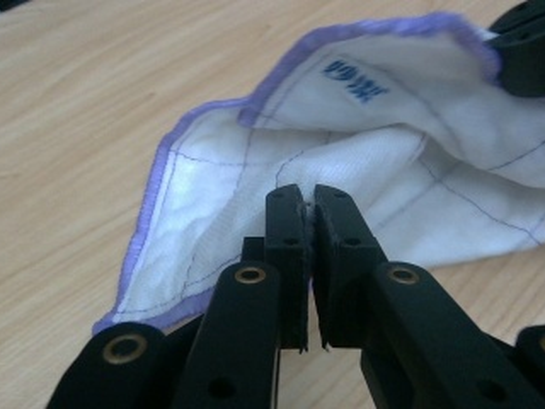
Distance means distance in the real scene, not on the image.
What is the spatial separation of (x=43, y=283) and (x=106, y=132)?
0.313 feet

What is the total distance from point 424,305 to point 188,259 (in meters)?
0.120

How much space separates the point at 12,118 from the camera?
235 mm

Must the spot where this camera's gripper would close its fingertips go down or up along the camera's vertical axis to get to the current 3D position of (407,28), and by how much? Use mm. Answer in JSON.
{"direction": "up", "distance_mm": 58}

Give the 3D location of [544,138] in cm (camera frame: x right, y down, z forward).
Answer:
(10.5, -2.5, 14.2)

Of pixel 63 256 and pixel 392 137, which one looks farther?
pixel 63 256

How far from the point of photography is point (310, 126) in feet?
0.503

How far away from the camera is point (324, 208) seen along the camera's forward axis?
9.4 cm

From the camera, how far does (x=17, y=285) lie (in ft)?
0.556

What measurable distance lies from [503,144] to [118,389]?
15.5cm

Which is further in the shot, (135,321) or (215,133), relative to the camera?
(215,133)

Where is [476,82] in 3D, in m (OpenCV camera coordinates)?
(0.075, -0.045, 0.136)

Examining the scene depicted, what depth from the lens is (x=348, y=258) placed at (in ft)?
0.249

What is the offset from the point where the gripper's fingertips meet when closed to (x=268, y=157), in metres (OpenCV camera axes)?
(-0.011, -0.030, 0.062)

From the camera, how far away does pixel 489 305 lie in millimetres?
146

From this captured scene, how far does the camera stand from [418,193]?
0.165m

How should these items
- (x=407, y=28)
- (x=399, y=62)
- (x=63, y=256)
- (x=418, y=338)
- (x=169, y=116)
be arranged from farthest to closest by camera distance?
(x=169, y=116), (x=63, y=256), (x=399, y=62), (x=407, y=28), (x=418, y=338)

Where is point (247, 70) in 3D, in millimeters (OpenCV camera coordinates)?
(-16, -87, 240)

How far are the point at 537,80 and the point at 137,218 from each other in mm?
179

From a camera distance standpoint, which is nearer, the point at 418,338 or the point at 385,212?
the point at 418,338

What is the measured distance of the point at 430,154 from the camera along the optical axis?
16.0 cm

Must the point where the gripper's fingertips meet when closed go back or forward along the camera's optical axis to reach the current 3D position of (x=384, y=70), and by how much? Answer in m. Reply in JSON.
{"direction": "forward", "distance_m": 0.020}

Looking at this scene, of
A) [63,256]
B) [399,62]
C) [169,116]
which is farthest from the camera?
[169,116]

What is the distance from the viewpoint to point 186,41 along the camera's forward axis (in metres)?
0.265

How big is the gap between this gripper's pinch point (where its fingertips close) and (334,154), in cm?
3.8

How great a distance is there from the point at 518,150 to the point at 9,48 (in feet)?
1.126

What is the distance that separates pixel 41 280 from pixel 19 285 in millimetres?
10
